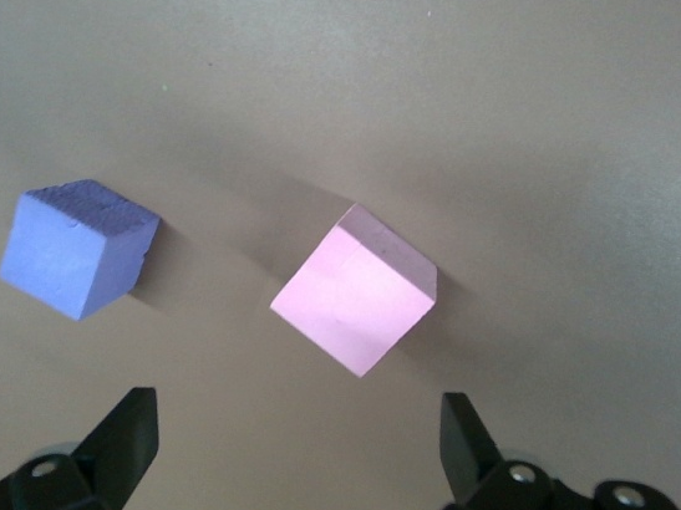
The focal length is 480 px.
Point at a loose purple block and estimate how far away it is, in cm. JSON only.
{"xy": [76, 250], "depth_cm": 27.6}
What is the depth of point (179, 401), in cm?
36.0
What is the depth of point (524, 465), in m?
0.107
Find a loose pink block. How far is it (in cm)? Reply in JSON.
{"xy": [357, 292], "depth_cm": 24.6}
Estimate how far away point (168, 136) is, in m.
0.307
